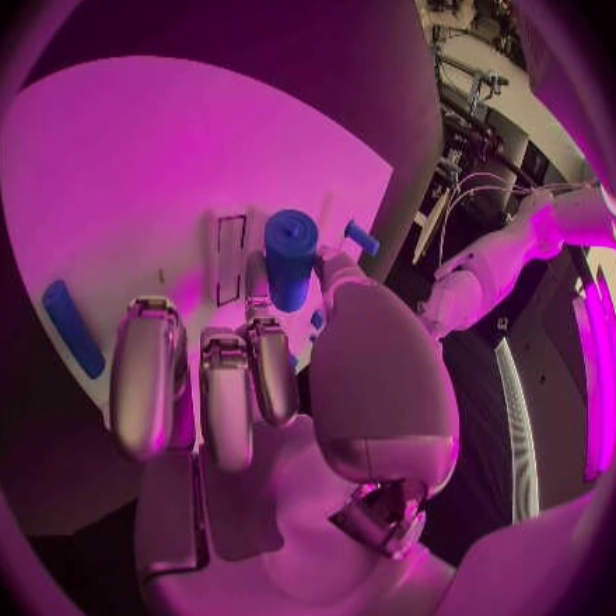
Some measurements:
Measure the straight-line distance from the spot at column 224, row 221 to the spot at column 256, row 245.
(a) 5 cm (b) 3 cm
(b) 3 cm
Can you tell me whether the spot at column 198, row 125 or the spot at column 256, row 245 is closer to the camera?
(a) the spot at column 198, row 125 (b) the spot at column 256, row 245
(a) the spot at column 198, row 125
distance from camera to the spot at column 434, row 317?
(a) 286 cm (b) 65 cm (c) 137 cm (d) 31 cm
(d) 31 cm
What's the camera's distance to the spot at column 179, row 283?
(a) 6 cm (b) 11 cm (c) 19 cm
(b) 11 cm
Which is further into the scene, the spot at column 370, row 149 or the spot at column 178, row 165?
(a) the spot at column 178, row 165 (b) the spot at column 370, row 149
(b) the spot at column 370, row 149
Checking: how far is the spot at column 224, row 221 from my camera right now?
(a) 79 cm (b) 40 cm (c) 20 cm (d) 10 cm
(d) 10 cm
